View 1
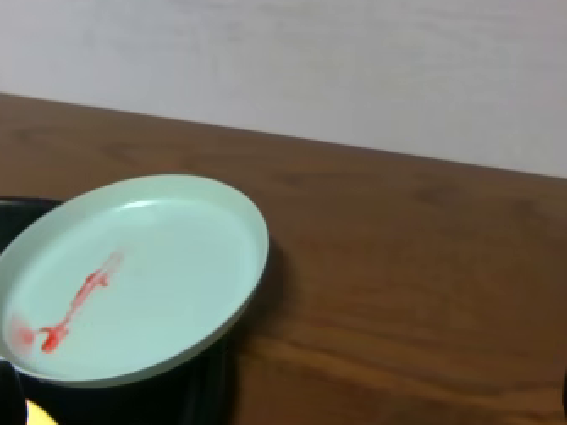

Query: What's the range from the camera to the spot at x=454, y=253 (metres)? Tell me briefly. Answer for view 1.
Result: The spot at x=454, y=253 is at a depth of 0.452 m.
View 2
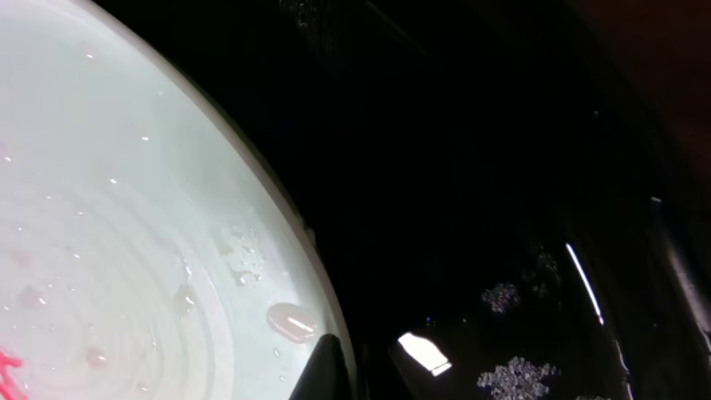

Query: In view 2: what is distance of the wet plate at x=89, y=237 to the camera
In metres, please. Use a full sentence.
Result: From where the picture was taken, the wet plate at x=89, y=237 is about 0.104 m away.
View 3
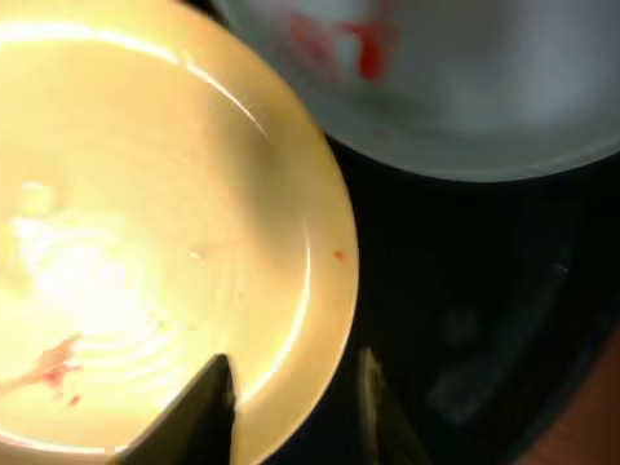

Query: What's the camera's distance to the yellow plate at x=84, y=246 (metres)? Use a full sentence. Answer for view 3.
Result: The camera is separated from the yellow plate at x=84, y=246 by 0.149 m.
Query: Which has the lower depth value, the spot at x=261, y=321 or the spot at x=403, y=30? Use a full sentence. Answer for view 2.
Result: Of the spot at x=261, y=321 and the spot at x=403, y=30, the camera is closer to the spot at x=403, y=30.
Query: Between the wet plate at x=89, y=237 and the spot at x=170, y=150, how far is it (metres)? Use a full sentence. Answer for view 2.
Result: The spot at x=170, y=150 and the wet plate at x=89, y=237 sit about 0.034 m from each other.
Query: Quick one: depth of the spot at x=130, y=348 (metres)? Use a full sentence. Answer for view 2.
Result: The spot at x=130, y=348 appears at a camera distance of 0.113 m.
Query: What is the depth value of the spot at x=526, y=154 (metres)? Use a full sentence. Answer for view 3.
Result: Along the camera's viewing axis, the spot at x=526, y=154 is 0.164 m out.
